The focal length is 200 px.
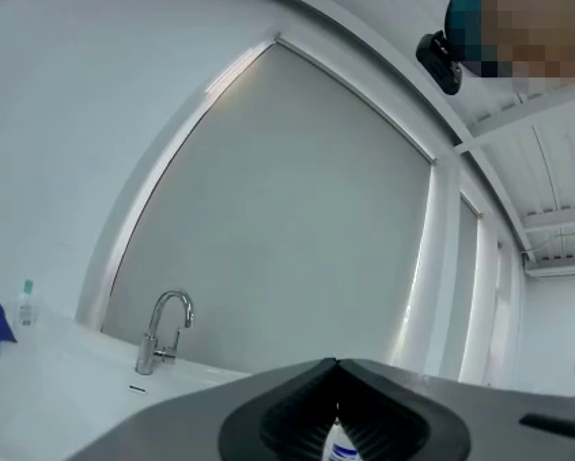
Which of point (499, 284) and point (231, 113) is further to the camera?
point (499, 284)

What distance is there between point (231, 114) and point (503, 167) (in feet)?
8.633

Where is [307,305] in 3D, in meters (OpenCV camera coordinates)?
(0.087, 0.348, 0.913)

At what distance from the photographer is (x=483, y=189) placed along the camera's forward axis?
1.624m

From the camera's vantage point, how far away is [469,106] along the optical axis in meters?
1.242

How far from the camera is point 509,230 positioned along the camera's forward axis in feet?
6.131

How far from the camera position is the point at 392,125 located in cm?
144.1

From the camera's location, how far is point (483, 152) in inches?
53.13

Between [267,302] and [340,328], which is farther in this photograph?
[340,328]

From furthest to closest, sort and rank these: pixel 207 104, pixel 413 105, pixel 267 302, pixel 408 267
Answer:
pixel 413 105 → pixel 408 267 → pixel 207 104 → pixel 267 302

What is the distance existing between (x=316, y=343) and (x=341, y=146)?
1112 millimetres

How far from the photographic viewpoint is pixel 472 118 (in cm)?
131.3

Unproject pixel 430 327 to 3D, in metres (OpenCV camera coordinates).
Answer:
(0.882, 0.600, 0.989)

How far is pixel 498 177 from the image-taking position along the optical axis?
143.9 centimetres

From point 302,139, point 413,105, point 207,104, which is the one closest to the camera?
point 207,104

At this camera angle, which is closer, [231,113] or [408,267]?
[231,113]

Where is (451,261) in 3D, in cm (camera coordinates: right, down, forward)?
(117.3, 19.7, 116.2)

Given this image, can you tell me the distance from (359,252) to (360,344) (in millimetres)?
530

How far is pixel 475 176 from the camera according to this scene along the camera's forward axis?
1.589 meters

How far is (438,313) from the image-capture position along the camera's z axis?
3.311ft

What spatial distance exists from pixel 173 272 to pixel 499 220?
320.6 cm

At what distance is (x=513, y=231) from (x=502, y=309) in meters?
1.230

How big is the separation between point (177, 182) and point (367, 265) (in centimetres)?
101.8
